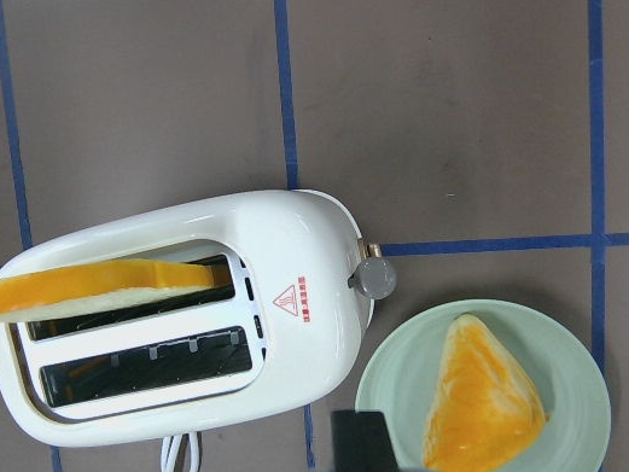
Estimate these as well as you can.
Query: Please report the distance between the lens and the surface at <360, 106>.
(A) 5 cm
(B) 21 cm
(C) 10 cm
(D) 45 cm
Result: (D)
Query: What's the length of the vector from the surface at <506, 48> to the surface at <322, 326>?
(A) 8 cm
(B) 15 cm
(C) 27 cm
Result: (C)
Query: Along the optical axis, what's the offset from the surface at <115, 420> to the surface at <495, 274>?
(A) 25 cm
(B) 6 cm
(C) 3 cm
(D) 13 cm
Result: (D)
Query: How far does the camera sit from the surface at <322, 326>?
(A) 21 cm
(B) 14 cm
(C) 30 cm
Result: (C)
